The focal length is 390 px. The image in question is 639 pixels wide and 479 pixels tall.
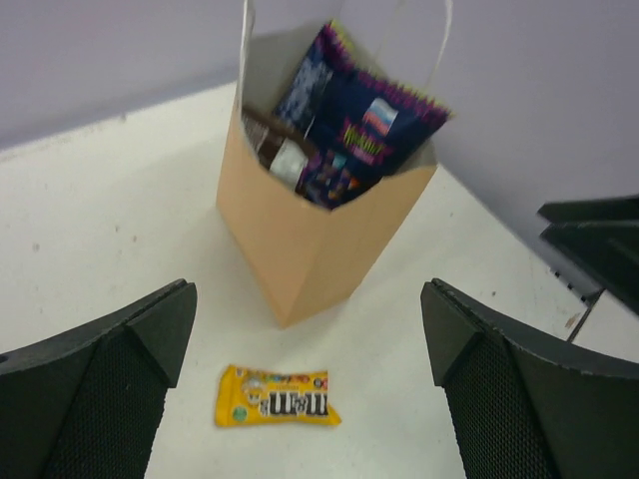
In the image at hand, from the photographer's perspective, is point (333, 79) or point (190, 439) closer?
point (333, 79)

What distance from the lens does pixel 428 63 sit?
72.9 cm

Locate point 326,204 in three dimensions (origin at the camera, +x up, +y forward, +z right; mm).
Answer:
(34, 347, 1)

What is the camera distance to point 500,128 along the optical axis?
2.260ft

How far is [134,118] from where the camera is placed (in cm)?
60.5

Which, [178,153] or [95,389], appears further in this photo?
[178,153]

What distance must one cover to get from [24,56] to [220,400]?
18.87 inches

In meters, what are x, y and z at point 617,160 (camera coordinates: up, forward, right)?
(0.126, 0.585, 0.443)

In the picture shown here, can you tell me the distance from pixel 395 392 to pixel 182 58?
0.604 meters

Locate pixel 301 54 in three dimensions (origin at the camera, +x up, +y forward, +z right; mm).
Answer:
(196, 403, -26)

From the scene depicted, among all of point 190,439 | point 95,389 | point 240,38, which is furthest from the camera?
point 240,38

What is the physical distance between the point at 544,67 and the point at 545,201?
225 mm

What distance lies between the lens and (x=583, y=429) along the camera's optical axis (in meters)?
0.061

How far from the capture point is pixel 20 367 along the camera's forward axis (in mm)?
66

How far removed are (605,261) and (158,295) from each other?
0.837 ft

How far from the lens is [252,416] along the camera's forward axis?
0.422 meters

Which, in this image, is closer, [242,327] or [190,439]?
[190,439]

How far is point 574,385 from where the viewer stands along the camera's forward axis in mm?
63

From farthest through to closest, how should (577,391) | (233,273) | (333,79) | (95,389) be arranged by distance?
(233,273), (333,79), (95,389), (577,391)

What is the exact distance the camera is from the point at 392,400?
488 mm

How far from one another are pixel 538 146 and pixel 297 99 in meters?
0.470

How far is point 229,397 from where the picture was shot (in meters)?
0.426

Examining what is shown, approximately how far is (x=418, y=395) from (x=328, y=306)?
162 mm
